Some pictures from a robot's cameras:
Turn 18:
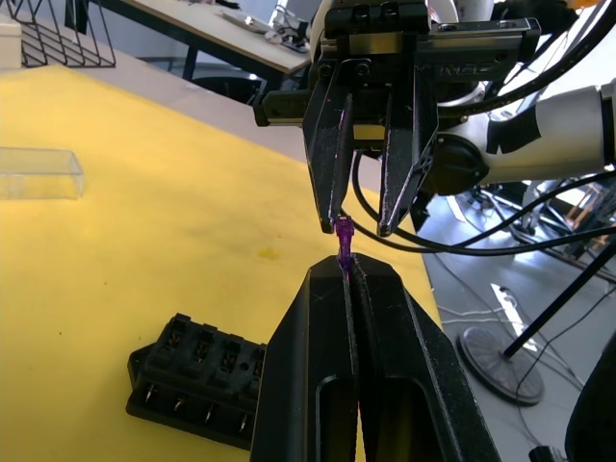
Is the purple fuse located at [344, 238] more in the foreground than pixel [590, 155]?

Yes

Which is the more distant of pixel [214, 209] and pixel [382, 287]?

Probably pixel [214, 209].

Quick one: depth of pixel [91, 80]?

About 48.3 cm.

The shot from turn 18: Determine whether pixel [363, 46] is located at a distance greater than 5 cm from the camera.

Yes

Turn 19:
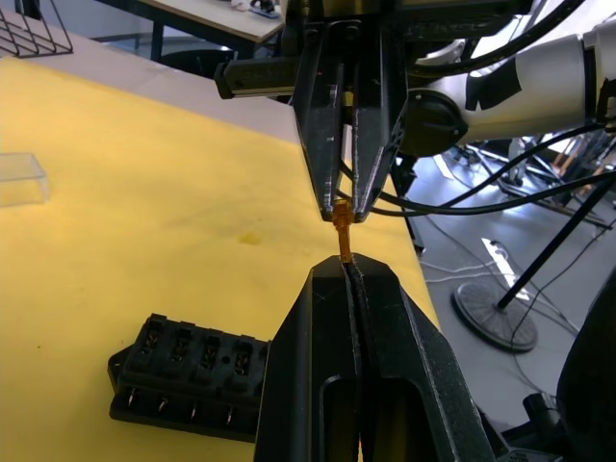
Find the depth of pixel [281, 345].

6.7 cm from the camera.

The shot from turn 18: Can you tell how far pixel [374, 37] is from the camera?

13.2 cm, roughly.

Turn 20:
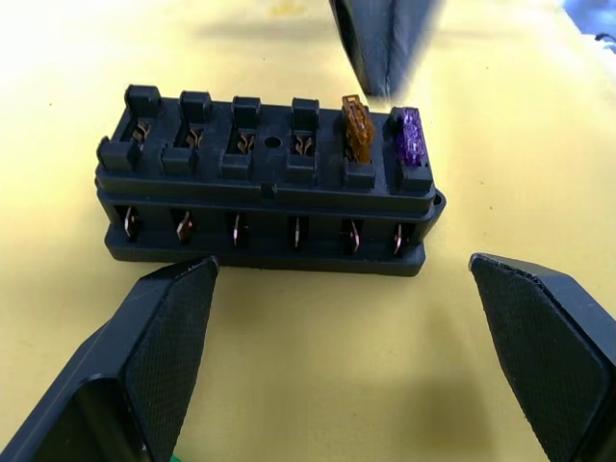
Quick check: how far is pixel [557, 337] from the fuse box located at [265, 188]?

I'd say 7.1 cm.

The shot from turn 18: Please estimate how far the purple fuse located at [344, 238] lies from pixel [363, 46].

roughly 7.9 cm

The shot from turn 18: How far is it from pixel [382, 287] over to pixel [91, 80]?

54.3 cm or so.

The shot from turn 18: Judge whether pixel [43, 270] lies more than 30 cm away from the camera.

No

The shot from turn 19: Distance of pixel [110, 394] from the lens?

The camera is 18.6 cm from pixel [110, 394].

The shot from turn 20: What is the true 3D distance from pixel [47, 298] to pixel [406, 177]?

About 10.3 cm apart.

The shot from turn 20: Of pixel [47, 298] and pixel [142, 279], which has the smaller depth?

It's pixel [142, 279].

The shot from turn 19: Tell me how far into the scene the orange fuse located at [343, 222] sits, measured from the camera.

About 9.1 cm.

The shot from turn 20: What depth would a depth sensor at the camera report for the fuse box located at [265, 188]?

Maybe 10.0 cm.

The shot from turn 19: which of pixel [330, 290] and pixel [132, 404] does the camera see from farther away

Pixel [132, 404] is more distant.

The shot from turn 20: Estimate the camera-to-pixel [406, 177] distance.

Around 9.6 cm.

